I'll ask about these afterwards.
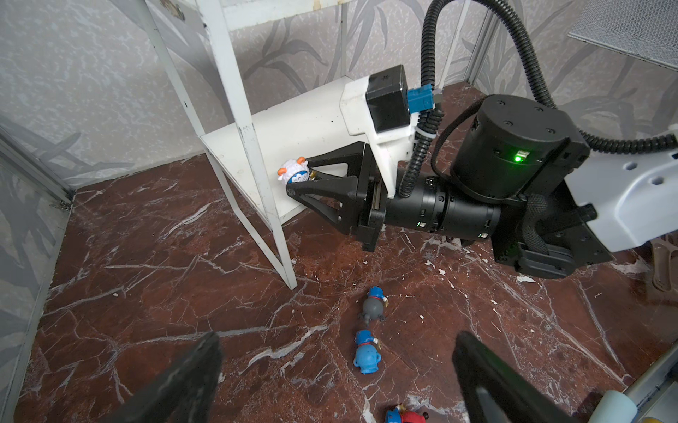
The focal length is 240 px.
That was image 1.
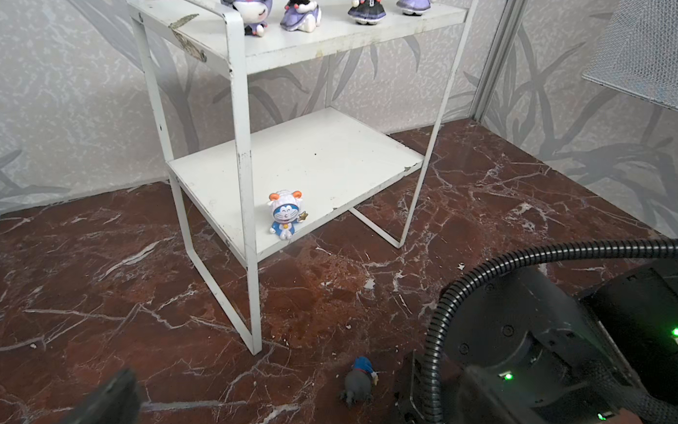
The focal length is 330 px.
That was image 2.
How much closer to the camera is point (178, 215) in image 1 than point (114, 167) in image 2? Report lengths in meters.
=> 0.138 metres
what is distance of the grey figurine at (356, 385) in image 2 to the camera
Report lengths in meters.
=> 0.378 metres
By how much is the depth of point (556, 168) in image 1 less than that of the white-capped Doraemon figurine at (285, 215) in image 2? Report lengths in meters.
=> 0.141 metres
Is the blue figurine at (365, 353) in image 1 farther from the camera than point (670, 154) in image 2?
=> nope
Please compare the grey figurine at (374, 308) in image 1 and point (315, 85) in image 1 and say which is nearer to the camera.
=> the grey figurine at (374, 308) in image 1
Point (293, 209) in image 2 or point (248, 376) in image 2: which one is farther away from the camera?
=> point (248, 376) in image 2
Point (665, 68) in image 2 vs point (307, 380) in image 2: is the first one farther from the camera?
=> yep
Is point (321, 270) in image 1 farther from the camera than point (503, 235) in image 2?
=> nope
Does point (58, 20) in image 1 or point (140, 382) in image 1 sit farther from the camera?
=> point (58, 20) in image 1
